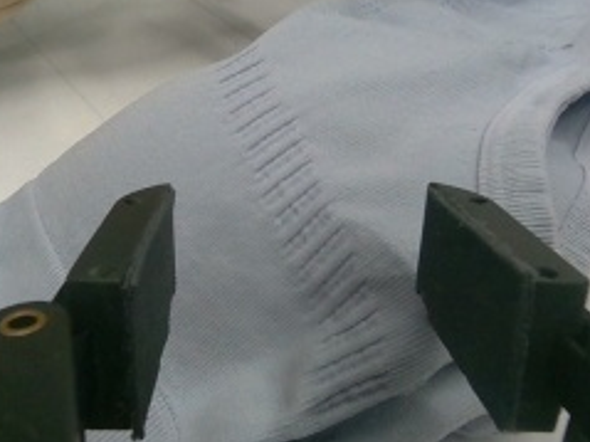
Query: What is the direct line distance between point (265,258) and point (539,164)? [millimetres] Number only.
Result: 80
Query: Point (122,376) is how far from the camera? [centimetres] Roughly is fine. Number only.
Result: 7
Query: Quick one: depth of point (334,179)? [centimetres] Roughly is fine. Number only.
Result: 16
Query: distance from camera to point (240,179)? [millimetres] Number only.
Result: 161
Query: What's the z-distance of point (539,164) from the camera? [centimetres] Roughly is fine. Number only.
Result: 15
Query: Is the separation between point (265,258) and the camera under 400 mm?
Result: Yes.
